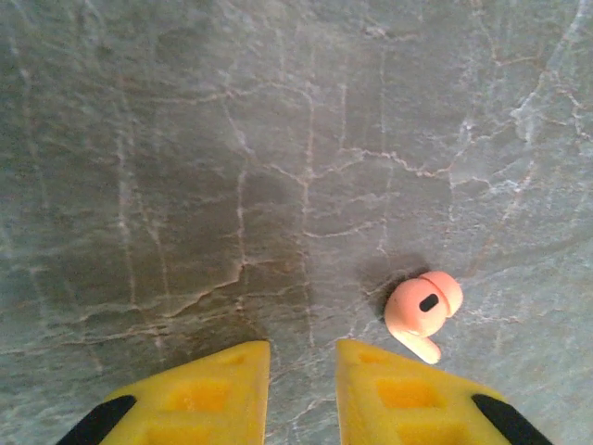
What is the depth value of the spot at pixel (74, 292)?
Options: 1.6 inches | 2.6 inches | 0.9 inches
2.6 inches

What depth does the camera see the spot at pixel (161, 273) at?
Options: 0.7 inches | 1.4 inches | 2.8 inches | 5.7 inches
2.8 inches

Camera-to-spot at pixel (348, 335) range?
Options: 4.1 inches | 2.4 inches
4.1 inches

Please compute the straight-line distance between the spot at pixel (130, 174) and the spot at pixel (74, 292).
Options: 1.0 inches | 2.1 inches
1.0 inches

What's the length of the vector from the spot at pixel (58, 386) to the spot at pixel (246, 410)?
Options: 3.1 inches | 0.9 inches | 5.9 inches | 1.6 inches
1.6 inches

Find the depth of the spot at pixel (99, 57).
Options: 4.3 inches | 2.1 inches
2.1 inches

